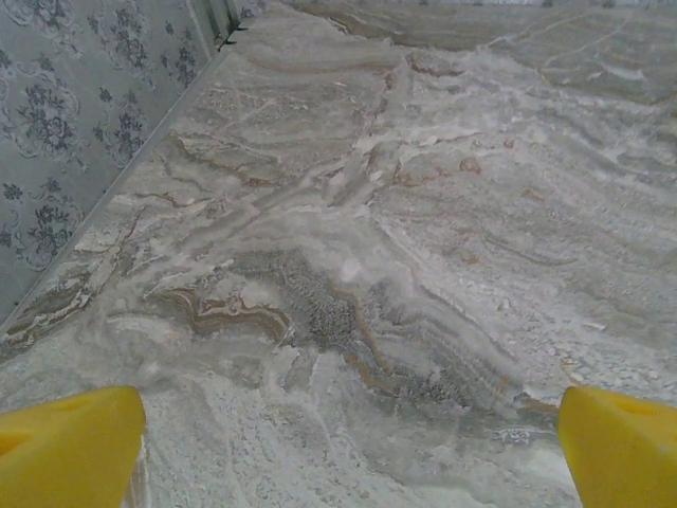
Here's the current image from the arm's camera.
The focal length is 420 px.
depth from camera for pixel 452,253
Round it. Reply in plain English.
The z-distance from the camera to pixel 452,253 is 23 cm.
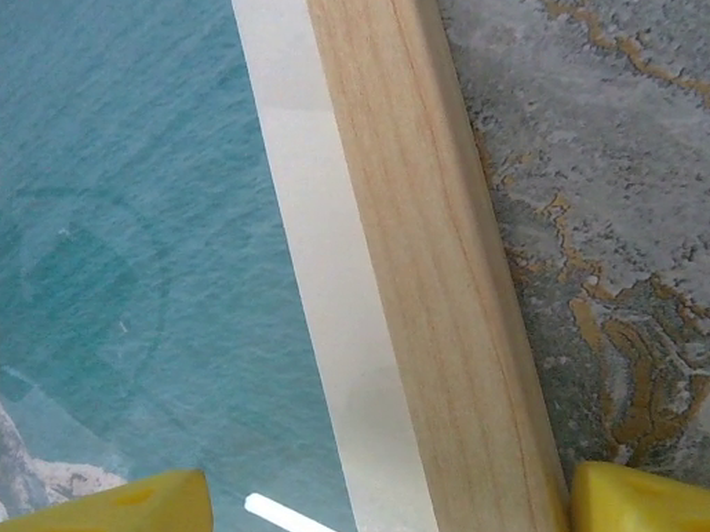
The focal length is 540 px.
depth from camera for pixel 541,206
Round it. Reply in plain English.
The z-distance from the camera to pixel 541,206 is 10 cm.
